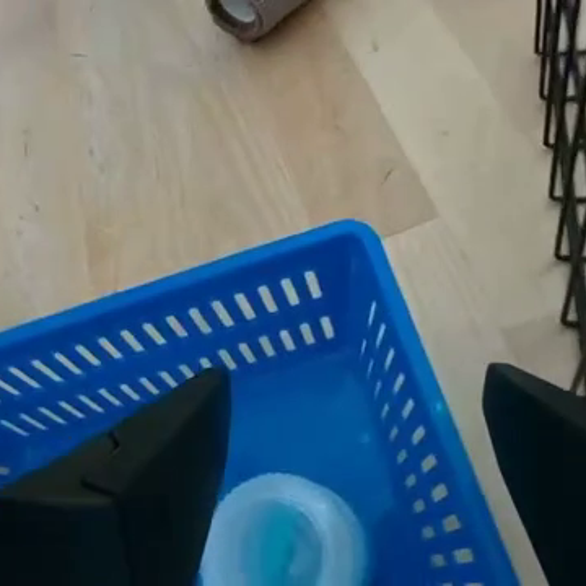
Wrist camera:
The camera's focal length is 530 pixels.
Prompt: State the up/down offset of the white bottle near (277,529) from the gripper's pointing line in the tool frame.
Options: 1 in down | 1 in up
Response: 1 in down

